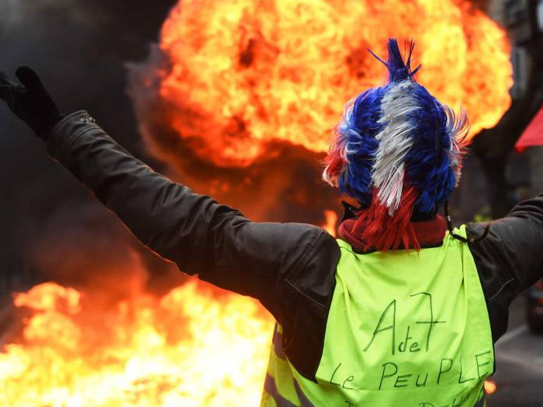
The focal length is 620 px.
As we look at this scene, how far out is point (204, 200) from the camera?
1.55m

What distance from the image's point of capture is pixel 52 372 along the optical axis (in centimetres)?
496

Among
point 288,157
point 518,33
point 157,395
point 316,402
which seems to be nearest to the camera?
point 316,402

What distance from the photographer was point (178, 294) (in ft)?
18.6

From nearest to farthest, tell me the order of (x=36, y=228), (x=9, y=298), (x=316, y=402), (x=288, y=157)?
(x=316, y=402) → (x=288, y=157) → (x=36, y=228) → (x=9, y=298)

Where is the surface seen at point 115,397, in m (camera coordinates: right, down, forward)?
(-1.11, 1.38, 4.48)

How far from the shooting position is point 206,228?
150cm

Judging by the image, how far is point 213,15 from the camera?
195 inches

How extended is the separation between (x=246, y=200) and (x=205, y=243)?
4486 mm

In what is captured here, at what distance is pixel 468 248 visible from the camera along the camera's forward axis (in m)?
1.63

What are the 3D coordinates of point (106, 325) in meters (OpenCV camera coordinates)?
(-1.48, 1.09, 5.67)

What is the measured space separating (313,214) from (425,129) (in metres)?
4.40

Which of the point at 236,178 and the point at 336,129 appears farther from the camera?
the point at 236,178

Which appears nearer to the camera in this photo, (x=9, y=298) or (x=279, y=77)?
(x=279, y=77)

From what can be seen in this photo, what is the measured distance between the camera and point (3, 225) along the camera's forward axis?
801cm

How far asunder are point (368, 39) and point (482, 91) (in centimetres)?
97

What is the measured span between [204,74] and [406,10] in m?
1.65

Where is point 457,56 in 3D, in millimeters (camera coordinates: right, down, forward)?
(1293, -1026, 4287)

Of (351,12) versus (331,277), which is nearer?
(331,277)

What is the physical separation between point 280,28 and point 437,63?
1236 millimetres

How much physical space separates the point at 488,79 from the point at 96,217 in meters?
4.02

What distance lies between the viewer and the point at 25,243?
750 cm

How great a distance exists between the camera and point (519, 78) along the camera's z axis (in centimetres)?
1822
